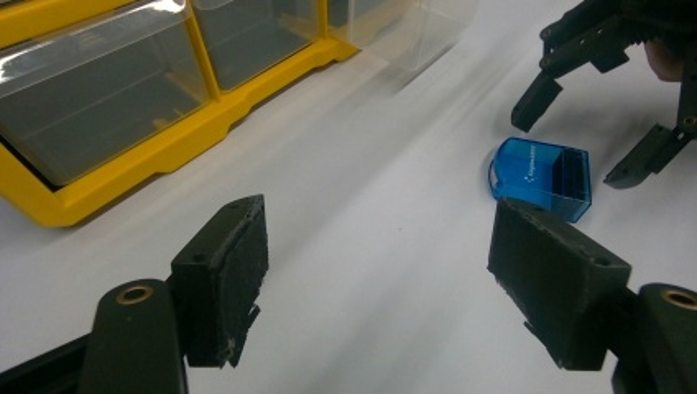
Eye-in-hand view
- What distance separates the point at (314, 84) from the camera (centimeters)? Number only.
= 32.8
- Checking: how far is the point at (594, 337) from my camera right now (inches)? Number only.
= 2.8
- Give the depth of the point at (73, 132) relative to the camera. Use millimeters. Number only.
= 205
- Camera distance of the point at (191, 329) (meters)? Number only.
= 0.071
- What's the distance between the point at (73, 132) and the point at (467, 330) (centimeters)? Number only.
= 25.0
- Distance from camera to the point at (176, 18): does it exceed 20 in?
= No
